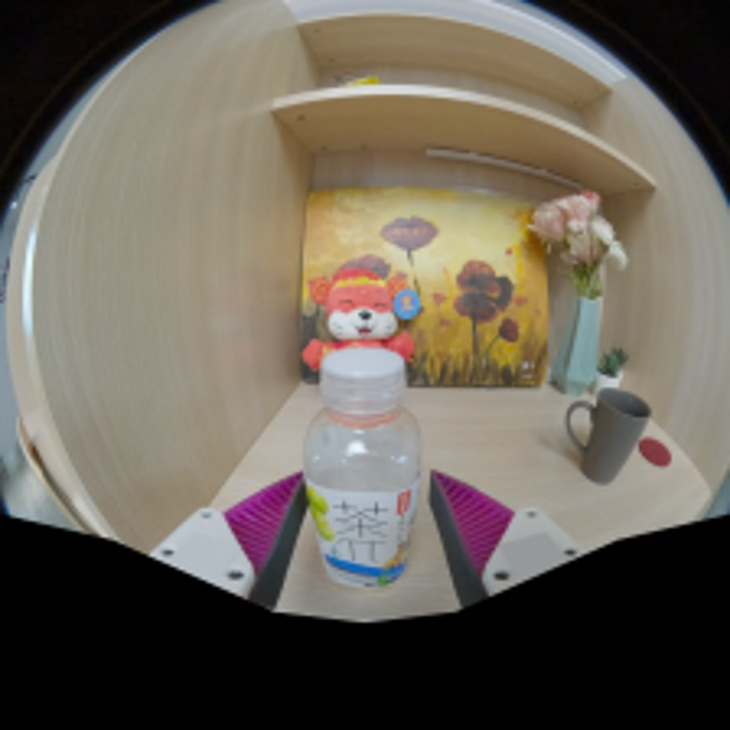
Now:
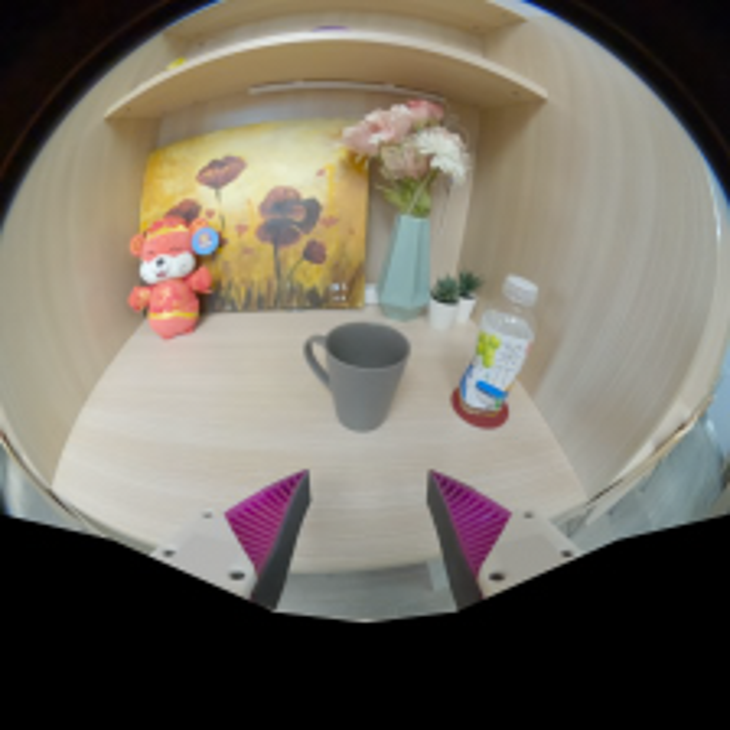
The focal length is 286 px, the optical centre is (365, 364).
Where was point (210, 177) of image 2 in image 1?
[398, 236]
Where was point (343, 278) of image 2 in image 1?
[532, 357]
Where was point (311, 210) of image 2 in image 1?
[505, 288]
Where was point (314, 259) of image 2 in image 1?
[508, 337]
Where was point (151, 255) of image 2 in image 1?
[349, 306]
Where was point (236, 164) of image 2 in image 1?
[426, 228]
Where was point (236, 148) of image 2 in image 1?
[423, 210]
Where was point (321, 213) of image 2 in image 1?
[513, 292]
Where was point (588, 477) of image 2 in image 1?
out of view
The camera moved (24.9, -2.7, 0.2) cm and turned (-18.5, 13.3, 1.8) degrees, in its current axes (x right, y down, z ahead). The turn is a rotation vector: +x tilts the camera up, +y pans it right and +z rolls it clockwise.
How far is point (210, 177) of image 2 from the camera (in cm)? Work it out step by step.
Match in image 1: (398, 236)
Lens distortion: too large to triangulate
Estimated depth ≈ 39.9 cm
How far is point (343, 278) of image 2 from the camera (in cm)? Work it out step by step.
Match in image 1: (532, 357)
Lens distortion: too large to triangulate
Estimated depth ≈ 53.1 cm
